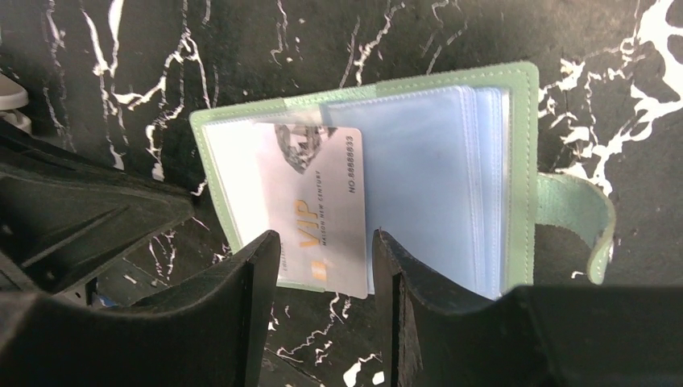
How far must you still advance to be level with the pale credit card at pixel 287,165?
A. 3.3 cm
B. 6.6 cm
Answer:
A. 3.3 cm
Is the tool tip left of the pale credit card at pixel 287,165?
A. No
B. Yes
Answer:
A. No
